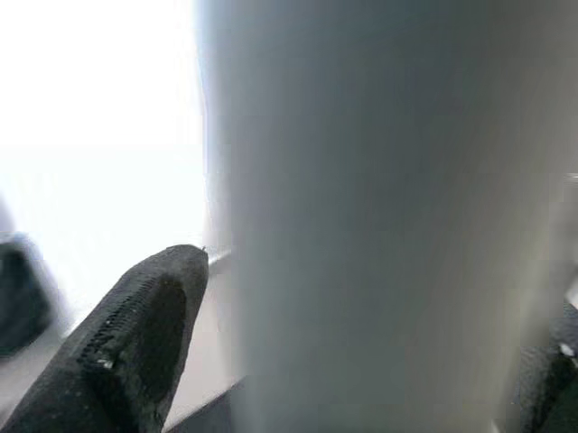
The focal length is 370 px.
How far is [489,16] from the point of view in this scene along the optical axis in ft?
0.324

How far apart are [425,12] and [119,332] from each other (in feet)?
0.253

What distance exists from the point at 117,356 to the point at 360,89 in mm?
66

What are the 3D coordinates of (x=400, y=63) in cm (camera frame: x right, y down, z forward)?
(1.8, -2.5, 6.0)

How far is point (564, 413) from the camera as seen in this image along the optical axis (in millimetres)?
65

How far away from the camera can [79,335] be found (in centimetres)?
6.4

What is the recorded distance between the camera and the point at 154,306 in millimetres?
71

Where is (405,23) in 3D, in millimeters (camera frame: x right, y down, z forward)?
(18, -31, 57)

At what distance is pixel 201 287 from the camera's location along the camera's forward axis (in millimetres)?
87

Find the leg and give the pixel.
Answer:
[379,217]

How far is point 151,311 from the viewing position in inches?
2.74

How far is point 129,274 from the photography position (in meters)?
0.077

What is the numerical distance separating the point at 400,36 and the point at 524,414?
3.03 inches

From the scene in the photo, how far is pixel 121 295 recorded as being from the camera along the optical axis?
0.071m
